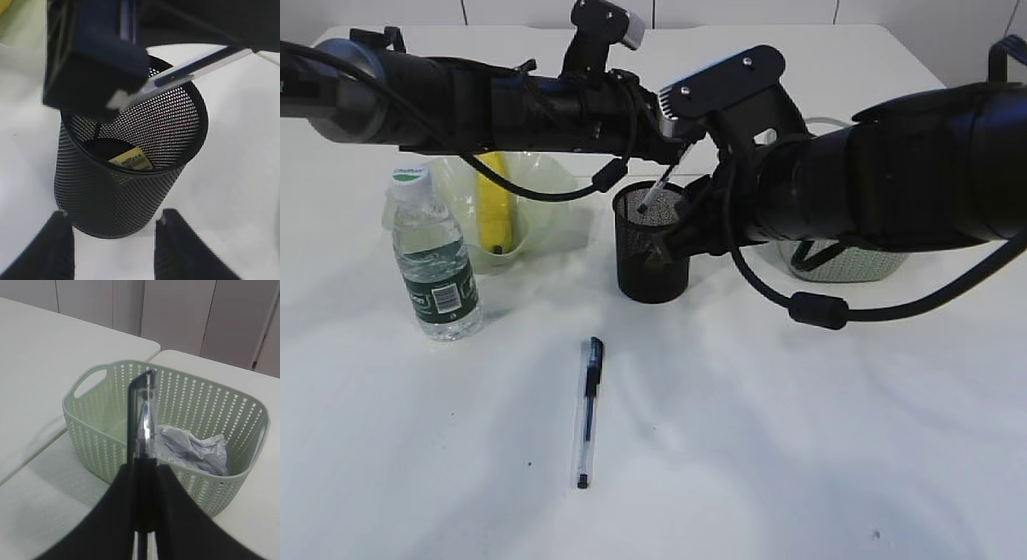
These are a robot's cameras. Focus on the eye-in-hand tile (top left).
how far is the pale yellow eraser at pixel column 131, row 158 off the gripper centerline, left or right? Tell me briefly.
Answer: Close to 16 millimeters right.
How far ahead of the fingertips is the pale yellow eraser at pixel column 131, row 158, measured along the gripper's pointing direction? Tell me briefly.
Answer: That'd be 173 millimeters.
